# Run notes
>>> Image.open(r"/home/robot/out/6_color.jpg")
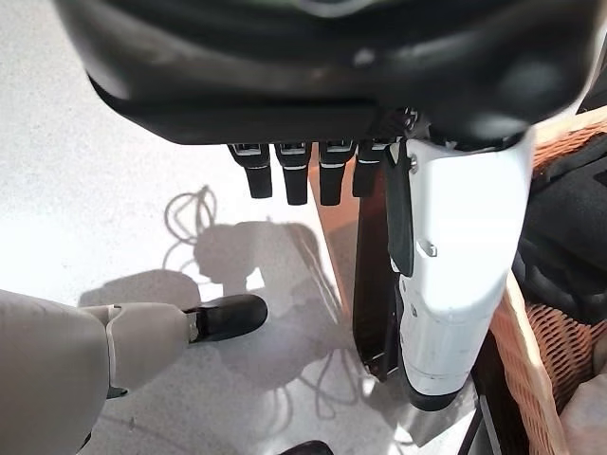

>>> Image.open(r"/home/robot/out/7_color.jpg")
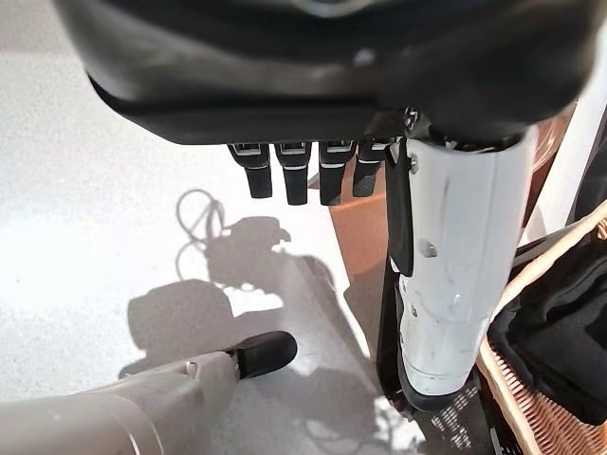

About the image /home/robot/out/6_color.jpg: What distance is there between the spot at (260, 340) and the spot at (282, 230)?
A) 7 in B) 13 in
A
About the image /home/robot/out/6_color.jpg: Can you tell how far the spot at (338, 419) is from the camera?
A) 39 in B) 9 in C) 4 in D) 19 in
D
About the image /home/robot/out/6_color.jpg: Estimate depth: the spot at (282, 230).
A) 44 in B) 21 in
B
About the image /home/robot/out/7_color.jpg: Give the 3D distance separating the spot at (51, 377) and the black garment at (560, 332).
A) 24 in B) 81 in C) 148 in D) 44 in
A
